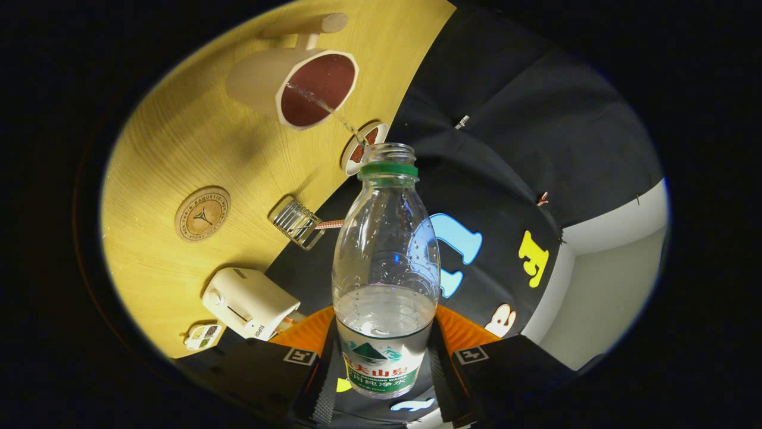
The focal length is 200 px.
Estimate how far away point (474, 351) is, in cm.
6.3
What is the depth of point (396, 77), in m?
0.372
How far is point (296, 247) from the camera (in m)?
0.626
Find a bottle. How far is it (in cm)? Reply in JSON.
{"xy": [384, 274], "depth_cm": 9.0}
